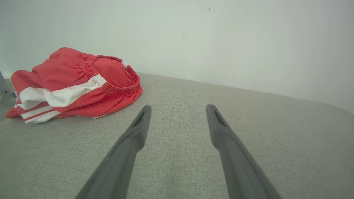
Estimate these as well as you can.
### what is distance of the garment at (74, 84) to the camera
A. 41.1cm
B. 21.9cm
B. 21.9cm

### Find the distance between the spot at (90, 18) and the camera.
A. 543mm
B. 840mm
A. 543mm

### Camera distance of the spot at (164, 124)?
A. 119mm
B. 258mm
B. 258mm

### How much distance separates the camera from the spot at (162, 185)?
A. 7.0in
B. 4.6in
A. 7.0in

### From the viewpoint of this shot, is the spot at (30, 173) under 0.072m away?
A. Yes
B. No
B. No

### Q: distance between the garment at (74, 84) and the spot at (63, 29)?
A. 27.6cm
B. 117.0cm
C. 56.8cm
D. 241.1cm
C. 56.8cm

